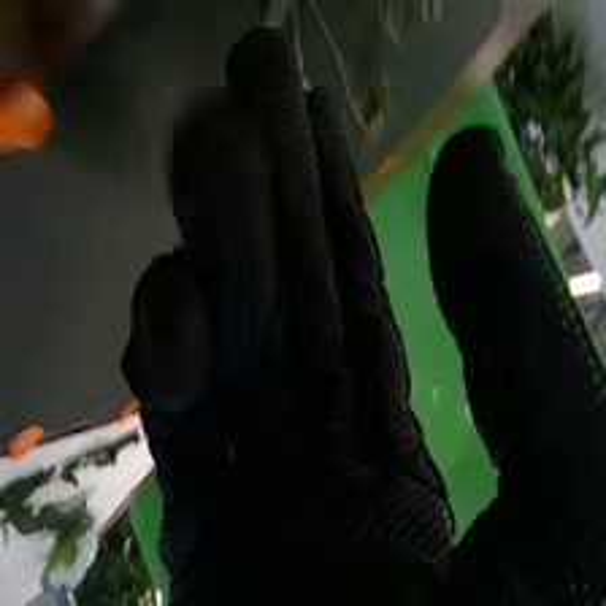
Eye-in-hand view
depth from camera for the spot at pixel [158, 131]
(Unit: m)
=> Roughly 0.115 m from the viewpoint.
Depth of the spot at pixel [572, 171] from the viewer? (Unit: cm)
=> Roughly 256.5 cm from the viewpoint.
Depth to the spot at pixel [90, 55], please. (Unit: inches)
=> 3.3 in from the camera.
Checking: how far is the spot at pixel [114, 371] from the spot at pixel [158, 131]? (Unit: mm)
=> Somewhere around 126 mm.
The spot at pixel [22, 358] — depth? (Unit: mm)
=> Estimated at 137 mm.
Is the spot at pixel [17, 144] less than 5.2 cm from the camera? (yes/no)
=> no
